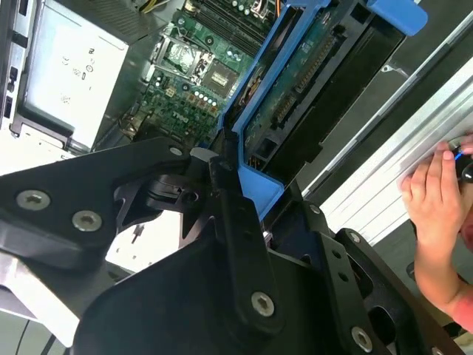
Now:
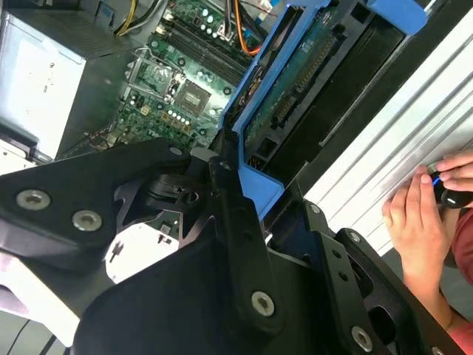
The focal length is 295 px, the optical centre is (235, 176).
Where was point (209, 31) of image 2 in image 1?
[241, 8]
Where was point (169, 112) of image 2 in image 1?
[195, 93]
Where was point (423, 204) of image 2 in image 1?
[444, 179]
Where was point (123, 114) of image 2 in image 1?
[147, 96]
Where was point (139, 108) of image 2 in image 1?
[164, 89]
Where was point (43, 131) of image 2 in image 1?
[79, 120]
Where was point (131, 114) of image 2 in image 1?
[154, 96]
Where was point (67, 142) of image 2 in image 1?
[102, 129]
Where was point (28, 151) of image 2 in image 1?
[65, 141]
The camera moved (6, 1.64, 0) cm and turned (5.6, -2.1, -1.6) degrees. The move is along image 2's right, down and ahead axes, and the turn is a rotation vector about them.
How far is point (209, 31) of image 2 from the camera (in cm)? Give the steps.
Match in image 1: (241, 8)
Lens distortion: small
Corrected for the turn = (241, 8) rotated by (-5.6, 2.1, 1.6) degrees = (255, 44)
Parallax in x = 255 - 209 = 46 px
Pixels from centre = 255 - 235 = 20 px
Depth = (focal length · move right - pixels from centre · move ahead) / parallax = (295 · 6 - 20 · 0) / 46 = (1770 - 0) / 46 = 1770 / 46 = 38.5 cm
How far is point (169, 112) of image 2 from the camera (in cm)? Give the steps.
Match in image 1: (195, 93)
Lens distortion: small
Corrected for the turn = (195, 93) rotated by (-5.6, 2.1, 1.6) degrees = (209, 123)
Parallax in x = 209 - 169 = 40 px
Pixels from centre = 209 - 235 = -26 px
Depth = (focal length · move right - pixels from centre · move ahead) / parallax = (295 · 6 - (-26) · 0) / 40 = (1770 - 0) / 40 = 1770 / 40 = 44.2 cm
